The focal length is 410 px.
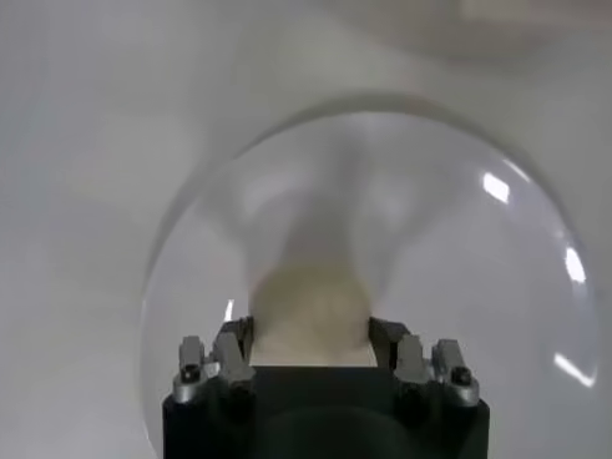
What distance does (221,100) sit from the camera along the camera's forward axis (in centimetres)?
28.8

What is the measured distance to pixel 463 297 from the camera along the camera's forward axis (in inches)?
11.90

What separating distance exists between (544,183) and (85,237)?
0.340 meters

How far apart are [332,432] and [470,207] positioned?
8.22 inches

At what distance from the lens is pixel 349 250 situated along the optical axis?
0.955ft

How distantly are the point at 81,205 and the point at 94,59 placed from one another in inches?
4.02

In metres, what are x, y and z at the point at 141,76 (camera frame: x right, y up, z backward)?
(-0.116, 0.107, -0.282)

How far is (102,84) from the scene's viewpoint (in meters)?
0.279

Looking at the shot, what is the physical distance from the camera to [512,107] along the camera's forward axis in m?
0.312

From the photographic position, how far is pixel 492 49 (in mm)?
309

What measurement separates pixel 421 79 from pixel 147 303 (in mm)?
251

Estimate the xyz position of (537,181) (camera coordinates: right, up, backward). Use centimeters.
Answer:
(17.6, 3.6, -31.5)

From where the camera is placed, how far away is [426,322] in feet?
0.987

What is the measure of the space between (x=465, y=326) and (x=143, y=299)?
0.229 metres

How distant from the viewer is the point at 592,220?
1.052ft

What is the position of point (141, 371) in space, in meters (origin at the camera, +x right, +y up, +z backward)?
(-0.113, -0.097, -0.275)

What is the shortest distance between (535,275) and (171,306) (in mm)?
255

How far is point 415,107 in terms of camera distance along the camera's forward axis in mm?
304
